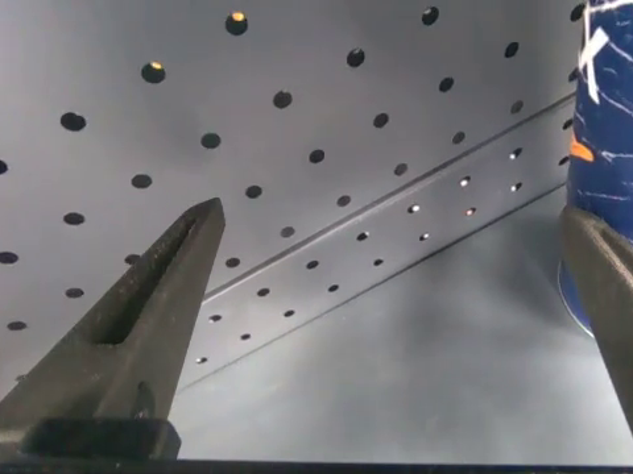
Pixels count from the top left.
The camera sees point (456,36) at a depth of 5 inches.
In camera coordinates, point (358,87) has a depth of 5 inches.
Of the pair point (478,233) and point (115,308), the one farther out is point (478,233).
Between point (595,394) and point (310,70), the one more in the foreground is point (310,70).
